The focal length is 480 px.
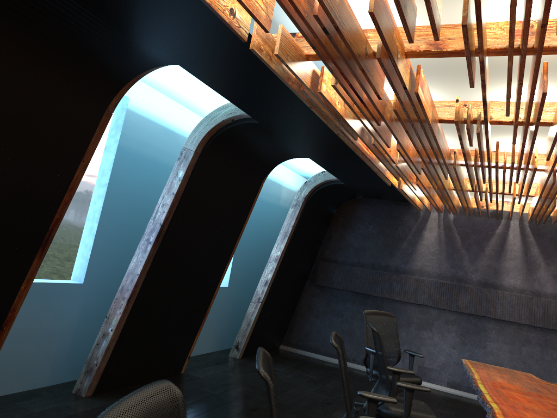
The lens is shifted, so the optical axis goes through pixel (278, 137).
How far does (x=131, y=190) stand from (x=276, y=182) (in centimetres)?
422

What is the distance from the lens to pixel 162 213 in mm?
5127

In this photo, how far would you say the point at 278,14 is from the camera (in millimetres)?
3837

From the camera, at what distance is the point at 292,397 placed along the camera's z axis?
20.0 feet

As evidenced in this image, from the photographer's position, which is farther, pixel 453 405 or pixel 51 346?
pixel 453 405

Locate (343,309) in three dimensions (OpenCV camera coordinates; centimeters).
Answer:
(121, 322, 890)

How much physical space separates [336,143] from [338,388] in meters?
3.88

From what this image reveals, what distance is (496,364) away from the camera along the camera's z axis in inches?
303

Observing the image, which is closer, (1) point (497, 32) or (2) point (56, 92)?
(1) point (497, 32)

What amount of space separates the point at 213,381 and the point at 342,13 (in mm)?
5449

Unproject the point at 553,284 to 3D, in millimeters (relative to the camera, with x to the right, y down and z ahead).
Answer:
(4433, 2368, 7691)

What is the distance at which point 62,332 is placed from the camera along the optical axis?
16.9 feet

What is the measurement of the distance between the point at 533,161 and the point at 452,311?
171 inches

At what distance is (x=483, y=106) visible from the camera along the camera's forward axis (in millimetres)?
3263

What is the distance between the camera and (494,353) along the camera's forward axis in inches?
305

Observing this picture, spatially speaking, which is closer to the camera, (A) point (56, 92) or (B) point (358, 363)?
(A) point (56, 92)

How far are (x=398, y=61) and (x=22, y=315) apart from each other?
434 centimetres

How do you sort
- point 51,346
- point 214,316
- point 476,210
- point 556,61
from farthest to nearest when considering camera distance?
point 476,210 → point 214,316 → point 51,346 → point 556,61

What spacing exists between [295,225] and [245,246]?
124cm

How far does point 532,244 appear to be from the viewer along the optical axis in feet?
26.1

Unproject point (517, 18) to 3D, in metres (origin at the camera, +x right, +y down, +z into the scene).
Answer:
(1.67, -0.83, 3.33)

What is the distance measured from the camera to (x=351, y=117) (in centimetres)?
424

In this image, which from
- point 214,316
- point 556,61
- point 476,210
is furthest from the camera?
point 476,210
